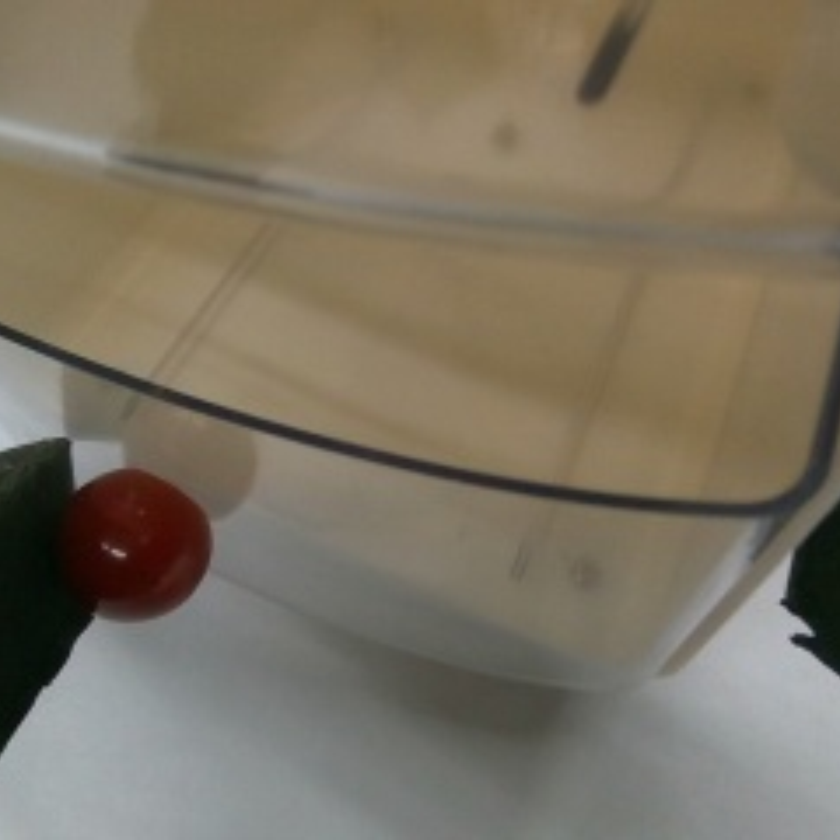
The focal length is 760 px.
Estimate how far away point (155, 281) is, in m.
0.181
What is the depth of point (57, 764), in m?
0.130
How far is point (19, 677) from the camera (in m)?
0.077
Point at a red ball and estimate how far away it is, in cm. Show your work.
Location: (134, 533)
Edges: (79, 490), (186, 597)
Size in the image = sqrt((186 - 79)**2 + (597 - 490)**2) = 151 px
True size ~ 1.8 cm
Distance = focal length * true size / size in the image = 760 * 1.8 / 151 = 9.1 cm
